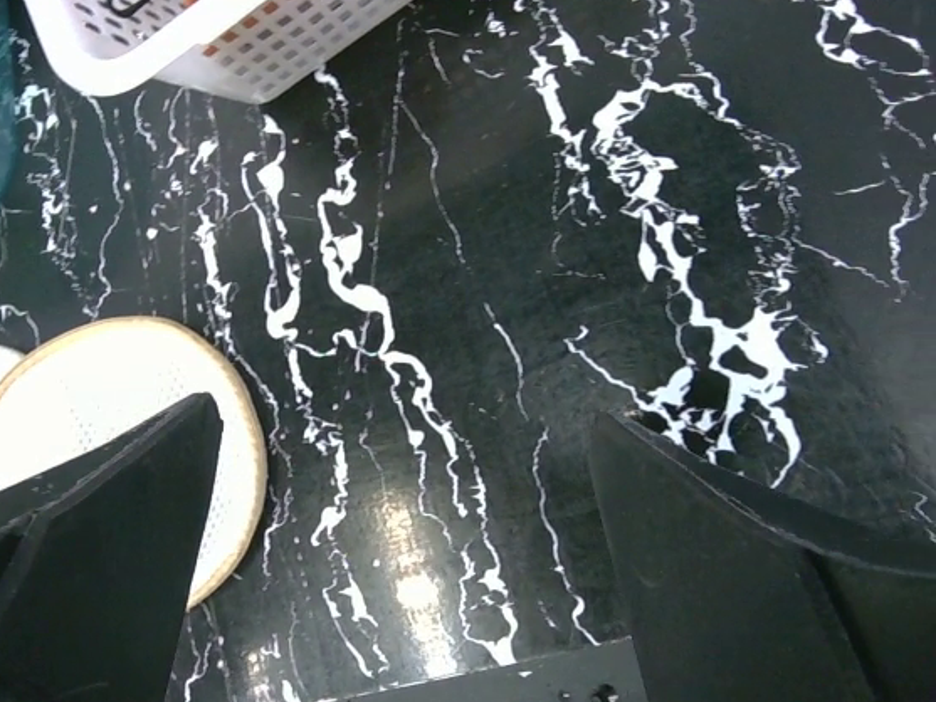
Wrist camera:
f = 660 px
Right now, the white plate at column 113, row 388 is 0.243 m from the gripper tips.
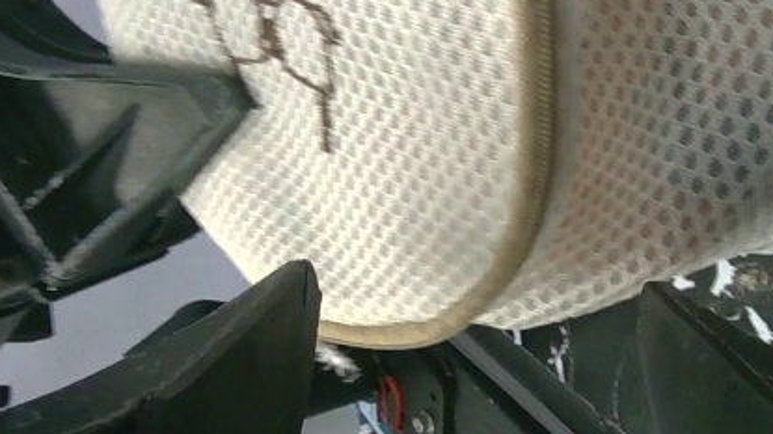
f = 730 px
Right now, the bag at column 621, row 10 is 0.063 m from the gripper tips.
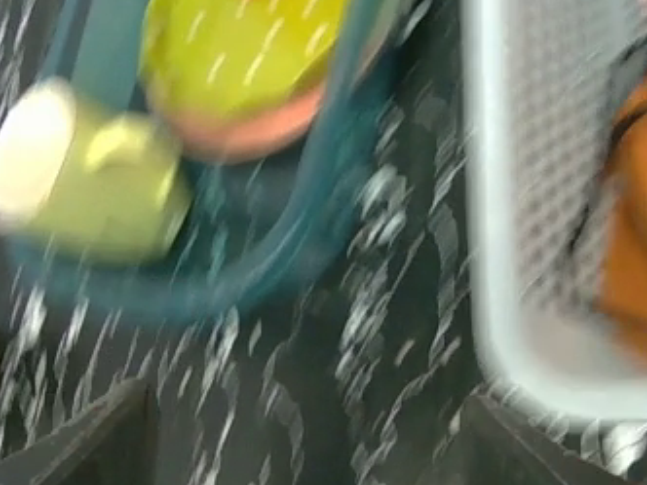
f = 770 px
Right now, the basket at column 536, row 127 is 0.212 m from the gripper tips.
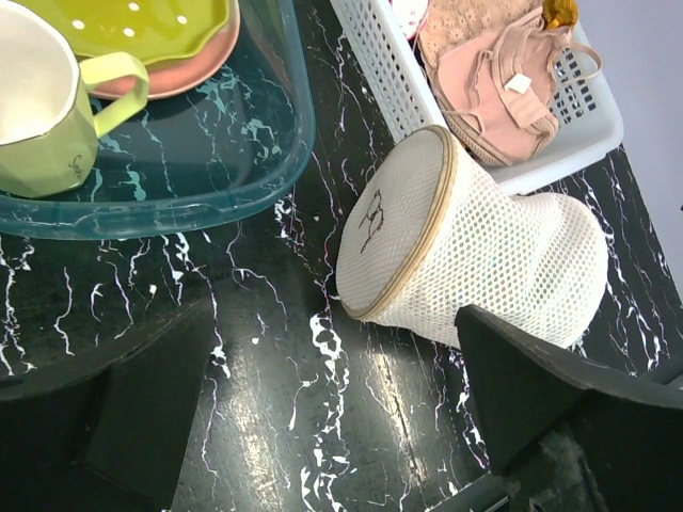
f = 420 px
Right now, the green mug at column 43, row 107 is 0.193 m from the gripper tips.
